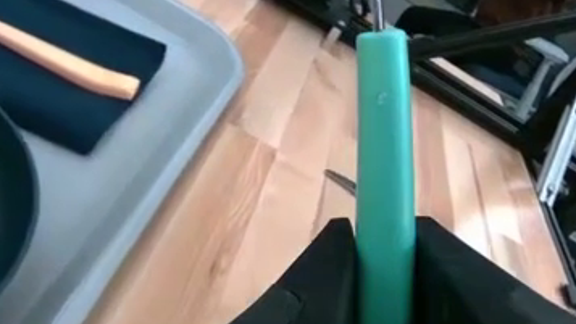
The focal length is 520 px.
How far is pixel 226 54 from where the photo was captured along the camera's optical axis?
0.449 metres

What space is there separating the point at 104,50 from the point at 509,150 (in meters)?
0.525

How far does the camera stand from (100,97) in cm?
34.7

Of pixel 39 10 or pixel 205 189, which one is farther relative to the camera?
pixel 39 10

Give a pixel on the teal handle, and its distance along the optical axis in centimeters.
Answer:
(383, 213), 9.3 centimeters

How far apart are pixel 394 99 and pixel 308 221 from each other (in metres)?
0.277

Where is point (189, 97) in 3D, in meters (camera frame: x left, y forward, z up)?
(0.074, 0.407, 0.049)

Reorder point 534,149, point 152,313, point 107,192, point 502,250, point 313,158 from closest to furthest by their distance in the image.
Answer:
1. point 152,313
2. point 107,192
3. point 313,158
4. point 502,250
5. point 534,149

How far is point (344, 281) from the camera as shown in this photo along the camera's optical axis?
0.076m

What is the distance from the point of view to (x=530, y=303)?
6.6cm

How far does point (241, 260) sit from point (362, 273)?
230mm

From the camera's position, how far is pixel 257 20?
582 mm

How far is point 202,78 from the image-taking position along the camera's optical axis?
43.4cm

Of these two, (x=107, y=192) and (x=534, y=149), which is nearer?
(x=107, y=192)

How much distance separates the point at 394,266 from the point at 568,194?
0.741 meters

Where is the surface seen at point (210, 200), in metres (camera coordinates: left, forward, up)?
(0.048, 0.338, -0.024)

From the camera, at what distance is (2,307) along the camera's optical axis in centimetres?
23.0

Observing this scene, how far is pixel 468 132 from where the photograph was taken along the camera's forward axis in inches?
25.82
